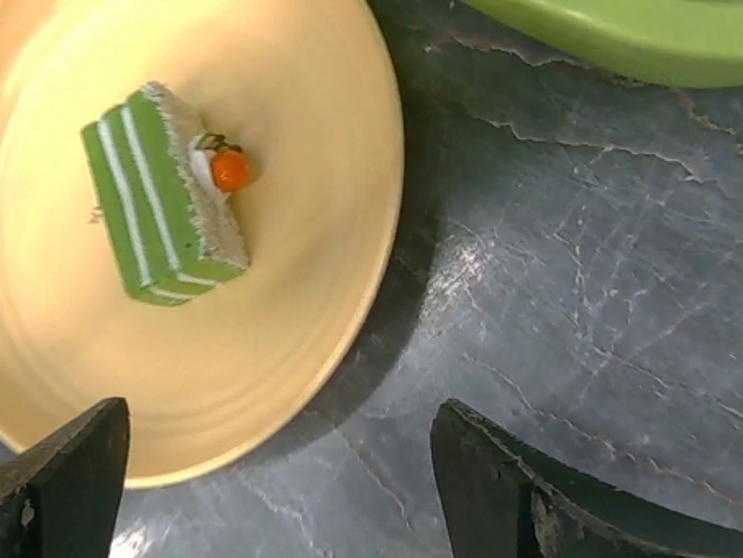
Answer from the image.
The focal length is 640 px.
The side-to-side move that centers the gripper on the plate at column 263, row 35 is 0.4 cm to the left.
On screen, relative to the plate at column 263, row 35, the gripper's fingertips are lower.
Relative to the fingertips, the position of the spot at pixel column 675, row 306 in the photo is higher.
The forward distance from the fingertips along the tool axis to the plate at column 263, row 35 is 13.3 cm.
